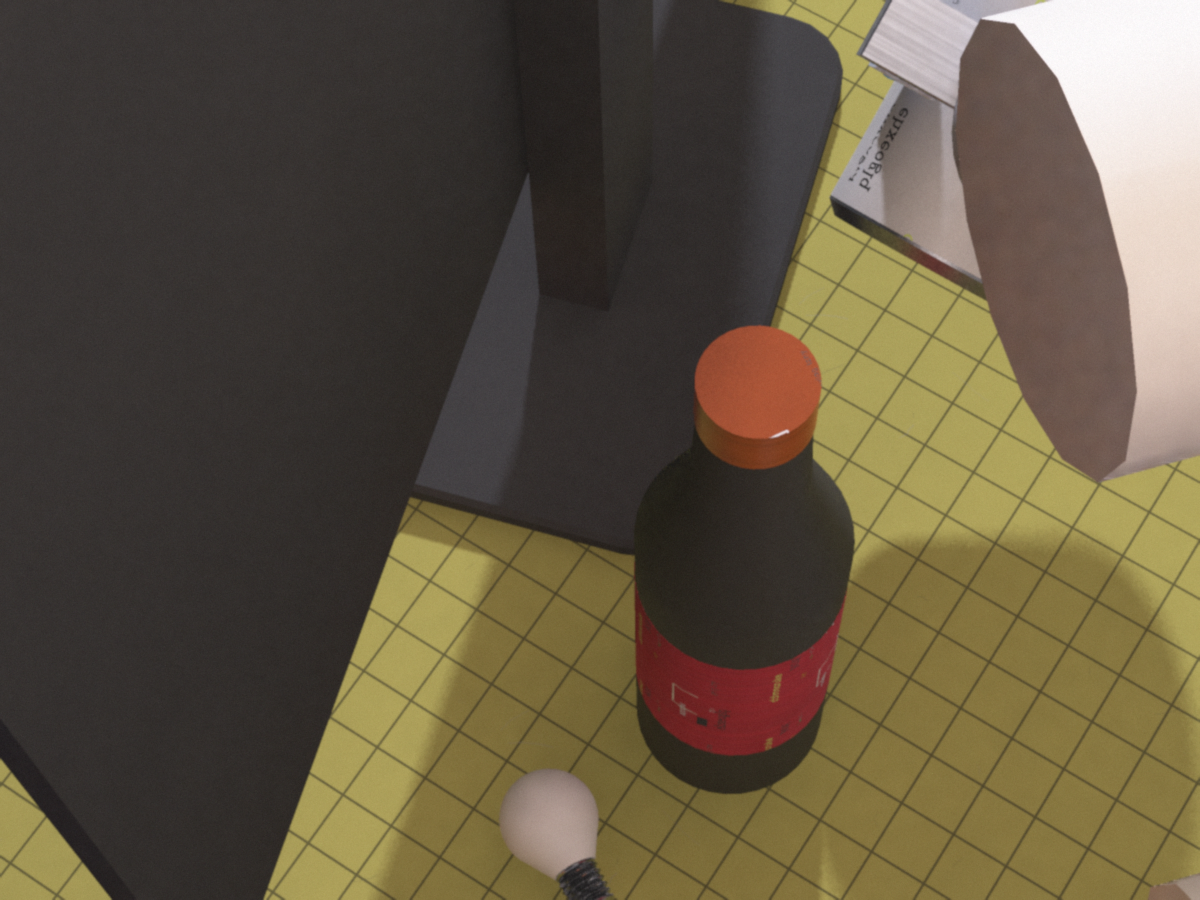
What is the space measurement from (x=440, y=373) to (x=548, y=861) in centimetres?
15.3

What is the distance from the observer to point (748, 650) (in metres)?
0.645

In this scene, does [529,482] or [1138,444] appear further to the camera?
[529,482]

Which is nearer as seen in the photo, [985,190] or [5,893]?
[985,190]

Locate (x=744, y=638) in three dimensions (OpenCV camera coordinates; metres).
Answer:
(0.038, 0.050, 0.637)

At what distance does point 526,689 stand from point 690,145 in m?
0.209

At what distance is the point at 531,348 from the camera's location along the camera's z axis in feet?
2.693

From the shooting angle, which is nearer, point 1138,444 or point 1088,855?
point 1138,444

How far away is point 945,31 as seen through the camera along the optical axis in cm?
66.5

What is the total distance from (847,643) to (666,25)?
24.4cm

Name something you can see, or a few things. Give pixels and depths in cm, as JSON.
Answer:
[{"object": "bottle", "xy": [741, 573], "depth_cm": 61.9}]

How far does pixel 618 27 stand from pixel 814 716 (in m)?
0.216

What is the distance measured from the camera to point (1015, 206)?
20.71 inches

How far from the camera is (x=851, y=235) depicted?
2.785ft

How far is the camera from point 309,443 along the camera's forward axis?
0.589m

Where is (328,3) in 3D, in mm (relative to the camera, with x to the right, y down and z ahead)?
(-58, -95, 511)

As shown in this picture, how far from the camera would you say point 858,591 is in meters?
0.791

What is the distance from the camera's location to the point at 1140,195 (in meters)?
0.468
